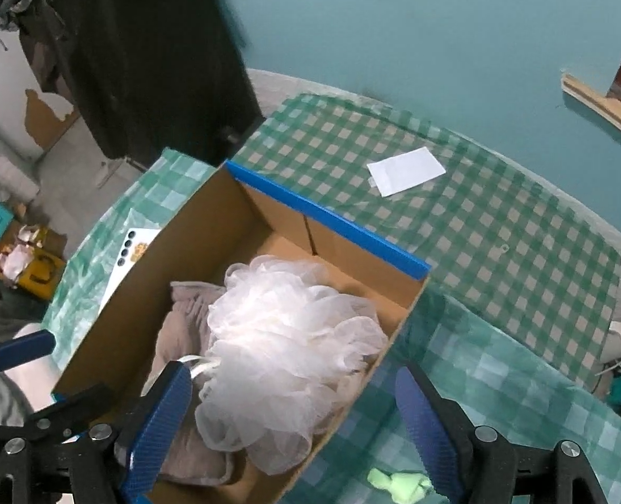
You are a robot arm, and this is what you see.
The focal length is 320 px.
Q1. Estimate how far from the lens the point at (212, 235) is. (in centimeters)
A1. Around 35.3 centimeters.

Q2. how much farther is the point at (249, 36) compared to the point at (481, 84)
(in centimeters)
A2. Around 30.2 centimeters.

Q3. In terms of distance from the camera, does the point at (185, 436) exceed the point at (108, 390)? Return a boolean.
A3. True

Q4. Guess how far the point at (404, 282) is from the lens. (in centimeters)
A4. Around 27.5 centimeters.

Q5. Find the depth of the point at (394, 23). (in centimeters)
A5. Around 62.6 centimeters.

